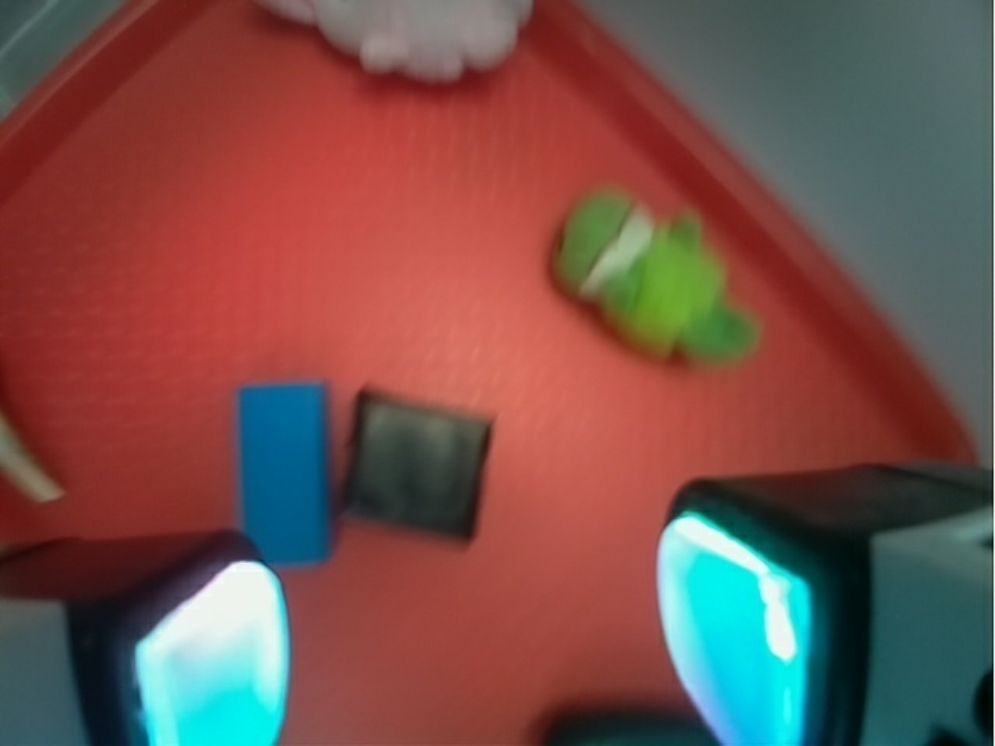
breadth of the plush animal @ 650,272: 1.8 inches.
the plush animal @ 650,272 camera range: 6.7 inches.
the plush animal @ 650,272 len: 3.1 inches.
